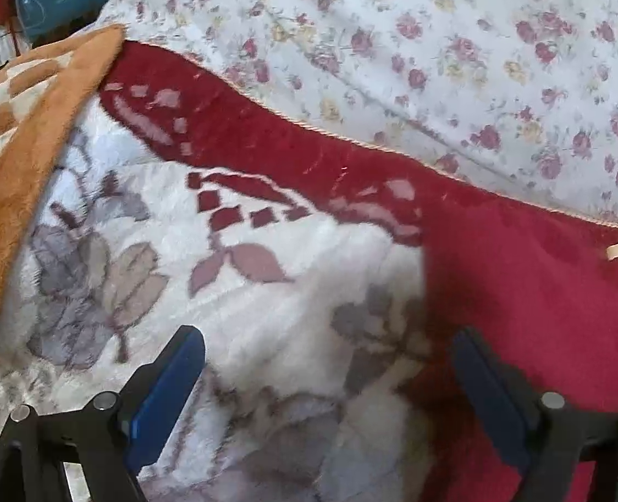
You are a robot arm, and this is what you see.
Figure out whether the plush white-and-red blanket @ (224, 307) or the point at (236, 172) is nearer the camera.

the plush white-and-red blanket @ (224, 307)

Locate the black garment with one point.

I can't spot any black garment.

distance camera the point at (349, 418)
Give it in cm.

15.8 cm

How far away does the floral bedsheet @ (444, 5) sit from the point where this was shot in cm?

27.4 cm

